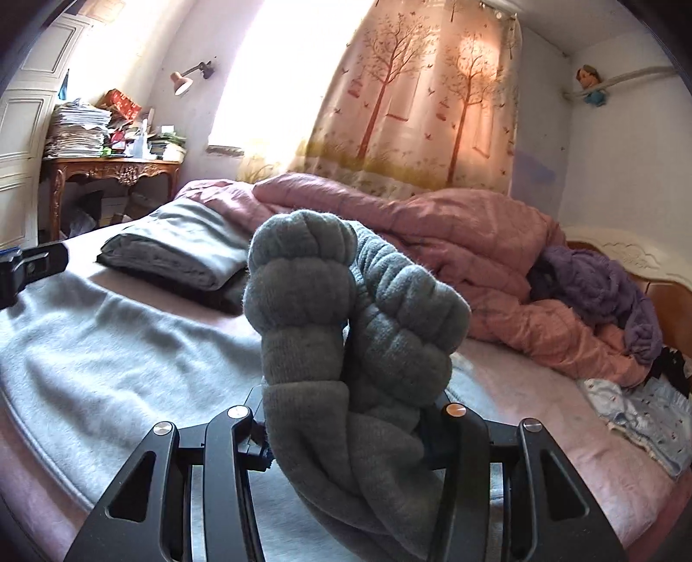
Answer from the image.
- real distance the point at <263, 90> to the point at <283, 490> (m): 1.67
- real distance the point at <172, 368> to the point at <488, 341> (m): 0.55
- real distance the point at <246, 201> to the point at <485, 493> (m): 0.60
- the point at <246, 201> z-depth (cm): 53
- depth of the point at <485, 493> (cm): 4
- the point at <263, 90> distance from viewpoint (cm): 113
